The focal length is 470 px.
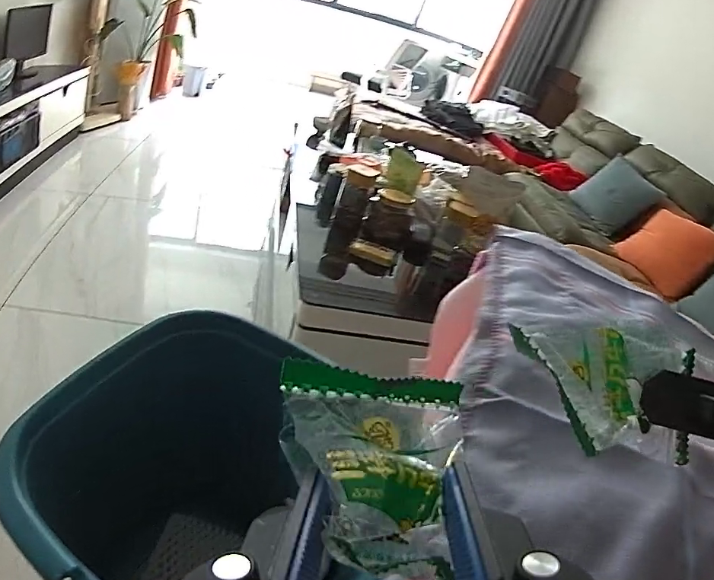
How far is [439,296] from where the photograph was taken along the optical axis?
1059 millimetres

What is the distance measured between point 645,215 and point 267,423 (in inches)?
86.85

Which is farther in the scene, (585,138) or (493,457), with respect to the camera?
(585,138)

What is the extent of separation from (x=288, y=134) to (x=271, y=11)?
1.966 meters

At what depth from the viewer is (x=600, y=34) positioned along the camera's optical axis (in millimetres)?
2931

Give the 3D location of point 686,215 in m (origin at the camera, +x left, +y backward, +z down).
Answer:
(-1.516, -1.780, -0.411)

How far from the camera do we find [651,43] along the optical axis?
2.418 m

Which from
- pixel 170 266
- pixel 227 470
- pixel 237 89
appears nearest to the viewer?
pixel 227 470

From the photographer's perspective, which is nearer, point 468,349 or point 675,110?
point 468,349

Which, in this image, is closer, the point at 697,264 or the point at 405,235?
the point at 405,235

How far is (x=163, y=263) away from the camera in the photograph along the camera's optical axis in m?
1.510

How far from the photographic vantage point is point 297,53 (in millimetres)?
4216

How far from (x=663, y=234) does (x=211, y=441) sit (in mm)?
2007

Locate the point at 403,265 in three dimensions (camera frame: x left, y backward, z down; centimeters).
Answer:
(-10.6, -108.4, -5.8)

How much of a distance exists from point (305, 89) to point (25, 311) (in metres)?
3.747

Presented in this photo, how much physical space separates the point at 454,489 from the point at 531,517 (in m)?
0.080

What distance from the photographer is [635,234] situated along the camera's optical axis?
1839 mm

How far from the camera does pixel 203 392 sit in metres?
0.302

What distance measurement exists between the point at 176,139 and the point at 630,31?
10.358ft

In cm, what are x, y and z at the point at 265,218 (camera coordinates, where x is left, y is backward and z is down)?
(39.4, -198.5, -31.5)

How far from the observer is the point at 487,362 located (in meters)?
0.242

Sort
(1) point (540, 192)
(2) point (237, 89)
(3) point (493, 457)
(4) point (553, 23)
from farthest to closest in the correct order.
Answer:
(2) point (237, 89)
(4) point (553, 23)
(1) point (540, 192)
(3) point (493, 457)

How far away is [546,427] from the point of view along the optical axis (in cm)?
20.9
